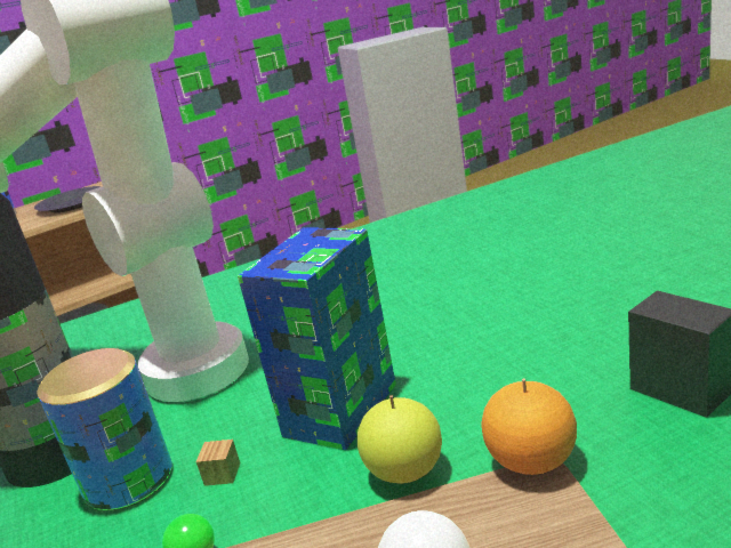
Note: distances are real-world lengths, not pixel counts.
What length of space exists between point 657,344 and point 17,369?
1.656ft

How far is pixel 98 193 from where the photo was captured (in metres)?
0.61

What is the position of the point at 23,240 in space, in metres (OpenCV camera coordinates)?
(-0.277, -0.027, 0.566)

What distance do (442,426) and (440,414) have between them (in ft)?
0.05

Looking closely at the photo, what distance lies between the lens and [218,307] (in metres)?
0.87

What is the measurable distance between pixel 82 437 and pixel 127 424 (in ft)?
0.11

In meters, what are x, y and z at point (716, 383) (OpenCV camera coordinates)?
(0.265, 0.082, 0.527)

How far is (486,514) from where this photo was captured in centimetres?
47.9

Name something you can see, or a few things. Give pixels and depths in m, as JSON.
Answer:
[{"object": "box", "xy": [681, 352], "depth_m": 0.525}, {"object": "block", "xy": [218, 462], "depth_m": 0.551}, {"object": "can", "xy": [106, 428], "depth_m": 0.523}]

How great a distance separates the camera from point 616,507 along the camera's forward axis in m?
0.47

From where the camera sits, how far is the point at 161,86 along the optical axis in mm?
2712

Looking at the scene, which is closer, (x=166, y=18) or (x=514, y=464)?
(x=514, y=464)

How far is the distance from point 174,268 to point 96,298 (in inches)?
39.36

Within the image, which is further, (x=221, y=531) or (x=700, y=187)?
(x=700, y=187)

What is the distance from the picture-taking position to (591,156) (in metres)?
1.15

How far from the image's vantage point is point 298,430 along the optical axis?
58.7 cm

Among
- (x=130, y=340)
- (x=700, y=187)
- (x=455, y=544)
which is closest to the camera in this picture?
(x=455, y=544)

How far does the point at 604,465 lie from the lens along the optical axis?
0.51 m
